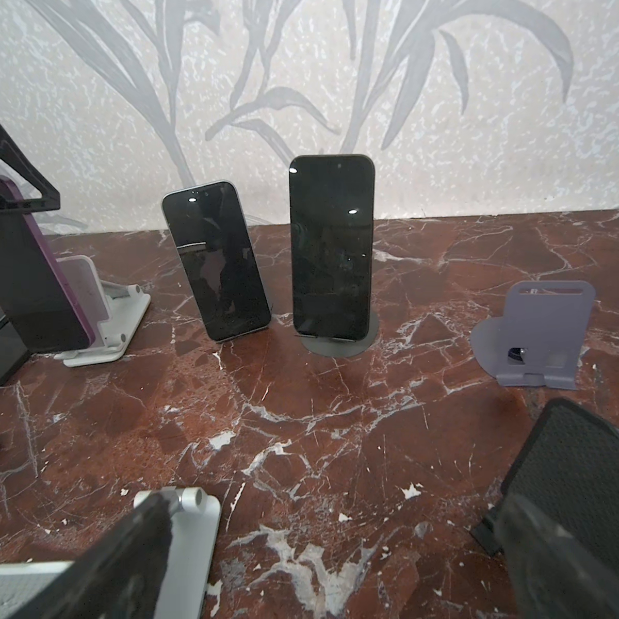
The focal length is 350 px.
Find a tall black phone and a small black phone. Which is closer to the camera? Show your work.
Tall black phone: at (330, 181), depth ≈ 28.1 cm
Small black phone: at (204, 213), depth ≈ 33.5 cm
Comparison: 28.1 < 33.5
Closer to the camera: tall black phone
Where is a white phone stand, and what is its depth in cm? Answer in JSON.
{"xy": [103, 306], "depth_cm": 36.5}
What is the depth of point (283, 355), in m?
0.356
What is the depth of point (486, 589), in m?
0.200
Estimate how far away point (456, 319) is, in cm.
36.5
